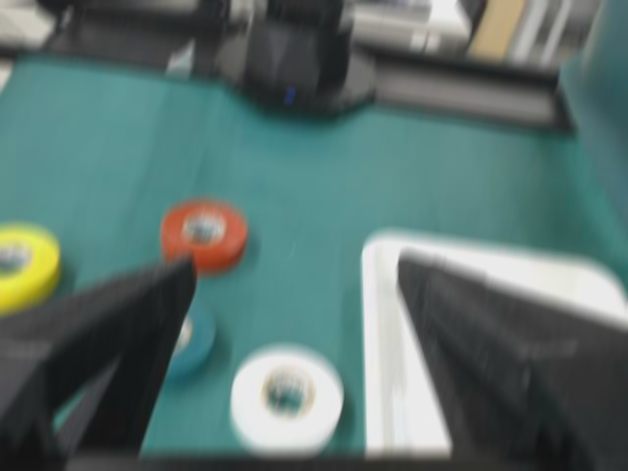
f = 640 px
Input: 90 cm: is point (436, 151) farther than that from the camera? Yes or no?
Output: No.
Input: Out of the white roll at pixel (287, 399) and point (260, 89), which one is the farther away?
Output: point (260, 89)
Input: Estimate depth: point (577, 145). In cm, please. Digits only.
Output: 77.0
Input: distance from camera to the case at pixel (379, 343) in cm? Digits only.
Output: 43.1
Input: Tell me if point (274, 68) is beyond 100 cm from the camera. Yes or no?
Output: No.
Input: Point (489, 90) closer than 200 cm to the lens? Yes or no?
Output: Yes.
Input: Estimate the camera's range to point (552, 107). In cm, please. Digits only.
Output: 82.1
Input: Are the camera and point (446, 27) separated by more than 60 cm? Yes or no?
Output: Yes.
